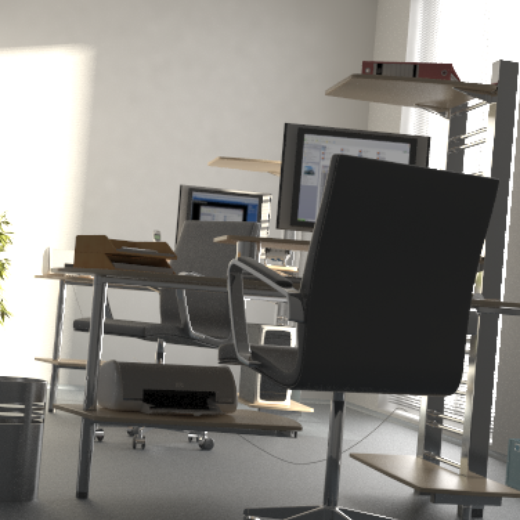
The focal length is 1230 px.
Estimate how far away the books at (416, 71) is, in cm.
439.1
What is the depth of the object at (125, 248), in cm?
411.8
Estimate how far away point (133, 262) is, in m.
4.09
